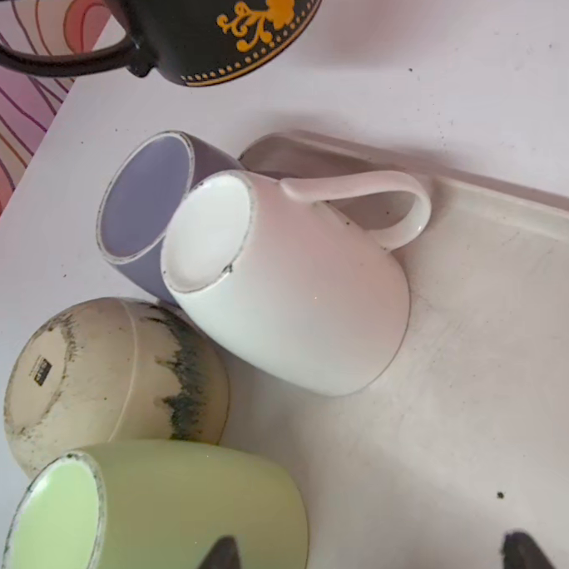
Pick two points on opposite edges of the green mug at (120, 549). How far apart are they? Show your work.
Physical size ~ 12.1 cm
Opposite edges: (4, 549), (306, 549)
Size in the image = 306 - 4 = 302 px
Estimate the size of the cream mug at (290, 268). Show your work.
Physical size ~ 11.5 cm
Opposite edges: (164, 241), (408, 293)
Size in the image = sqrt((408 - 164)**2 + (293 - 241)**2) = 249 px
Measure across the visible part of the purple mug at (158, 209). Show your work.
Physical size ~ 7.4 cm
Opposite edges: (126, 276), (194, 137)
Size in the image = sqrt((194 - 126)**2 + (276 - 137)**2) = 155 px
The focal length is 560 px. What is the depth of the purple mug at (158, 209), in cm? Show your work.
Distance = focal length * physical size / size in the image = 560 * 7.4 / 155 = 26.7 cm
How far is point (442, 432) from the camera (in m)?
0.248
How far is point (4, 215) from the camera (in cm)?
59.7
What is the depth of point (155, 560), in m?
0.203
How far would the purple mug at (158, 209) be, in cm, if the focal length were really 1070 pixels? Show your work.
Distance = focal length * physical size / size in the image = 1070 * 7.4 / 155 = 51.1 cm
